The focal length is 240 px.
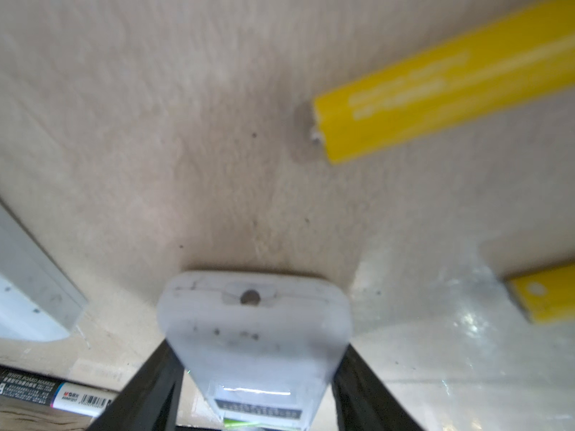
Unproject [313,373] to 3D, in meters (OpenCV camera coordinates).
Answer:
(0.007, 0.045, 0.076)

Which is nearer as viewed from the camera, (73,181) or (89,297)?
(73,181)

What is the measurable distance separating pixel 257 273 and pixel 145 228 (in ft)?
0.105

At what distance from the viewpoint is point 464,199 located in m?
0.048

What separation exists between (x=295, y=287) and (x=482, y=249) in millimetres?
42

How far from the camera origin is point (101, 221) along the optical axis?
5.4 cm

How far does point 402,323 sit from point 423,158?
0.059 meters

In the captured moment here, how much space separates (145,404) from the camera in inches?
2.47

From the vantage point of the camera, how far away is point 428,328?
0.277 ft

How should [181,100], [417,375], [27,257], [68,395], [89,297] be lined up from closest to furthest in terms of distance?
[181,100] → [27,257] → [89,297] → [417,375] → [68,395]

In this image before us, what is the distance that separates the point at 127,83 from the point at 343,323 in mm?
69

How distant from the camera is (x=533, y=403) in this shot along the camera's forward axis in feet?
0.415

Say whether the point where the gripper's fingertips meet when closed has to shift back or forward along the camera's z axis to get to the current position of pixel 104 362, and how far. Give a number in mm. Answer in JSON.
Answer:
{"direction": "forward", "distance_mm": 42}

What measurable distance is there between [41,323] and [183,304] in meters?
0.056

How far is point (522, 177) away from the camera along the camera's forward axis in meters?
0.045

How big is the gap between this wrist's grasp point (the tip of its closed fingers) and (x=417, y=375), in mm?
74

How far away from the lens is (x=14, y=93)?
35mm

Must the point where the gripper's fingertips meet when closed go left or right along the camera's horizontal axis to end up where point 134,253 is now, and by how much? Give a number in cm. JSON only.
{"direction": "left", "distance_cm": 2.9}

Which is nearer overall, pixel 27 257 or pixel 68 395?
pixel 27 257

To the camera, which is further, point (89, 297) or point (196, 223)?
point (89, 297)

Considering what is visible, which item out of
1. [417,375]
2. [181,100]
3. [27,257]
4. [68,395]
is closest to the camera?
[181,100]

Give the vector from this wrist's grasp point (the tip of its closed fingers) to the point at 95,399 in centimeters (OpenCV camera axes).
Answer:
(-13.9, 8.9, 8.2)

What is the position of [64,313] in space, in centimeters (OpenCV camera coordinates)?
(-7.8, 3.2, 7.6)

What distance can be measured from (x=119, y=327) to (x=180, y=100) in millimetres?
105

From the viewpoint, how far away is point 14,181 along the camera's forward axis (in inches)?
1.81

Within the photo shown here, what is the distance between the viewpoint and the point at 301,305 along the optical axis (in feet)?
0.216

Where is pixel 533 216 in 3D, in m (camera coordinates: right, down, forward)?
(0.044, 0.000, 0.051)
